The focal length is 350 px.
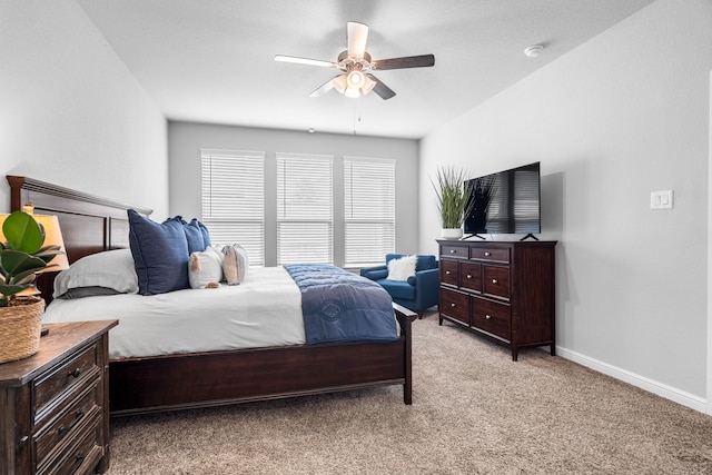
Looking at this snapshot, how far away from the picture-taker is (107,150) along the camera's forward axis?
294 centimetres

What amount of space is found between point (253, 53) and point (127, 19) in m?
0.92

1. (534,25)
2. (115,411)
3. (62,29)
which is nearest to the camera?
(115,411)

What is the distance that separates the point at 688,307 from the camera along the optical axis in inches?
88.4

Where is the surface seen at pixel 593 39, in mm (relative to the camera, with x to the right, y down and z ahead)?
(1910, -1592, 2842)

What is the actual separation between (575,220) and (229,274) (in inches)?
113

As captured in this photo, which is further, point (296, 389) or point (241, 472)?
point (296, 389)

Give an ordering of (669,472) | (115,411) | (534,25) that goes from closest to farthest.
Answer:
(669,472), (115,411), (534,25)

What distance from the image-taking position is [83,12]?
8.16ft

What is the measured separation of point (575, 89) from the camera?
3.02 meters

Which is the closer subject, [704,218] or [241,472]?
[241,472]

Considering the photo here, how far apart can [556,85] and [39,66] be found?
385cm

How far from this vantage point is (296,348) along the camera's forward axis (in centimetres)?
211

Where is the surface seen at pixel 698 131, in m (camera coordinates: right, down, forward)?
(2.12, -0.66, 2.19)

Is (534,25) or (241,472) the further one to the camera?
(534,25)

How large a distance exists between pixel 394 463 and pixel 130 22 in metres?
3.37

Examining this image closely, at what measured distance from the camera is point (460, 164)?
4715 millimetres

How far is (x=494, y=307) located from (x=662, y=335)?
118 centimetres

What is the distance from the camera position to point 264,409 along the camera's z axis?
2.17 metres

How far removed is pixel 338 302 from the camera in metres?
2.17

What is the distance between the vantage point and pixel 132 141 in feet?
11.5

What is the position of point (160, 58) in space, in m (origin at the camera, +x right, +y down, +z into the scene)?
(-1.74, -1.60, 3.15)

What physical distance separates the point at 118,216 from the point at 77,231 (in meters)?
0.78
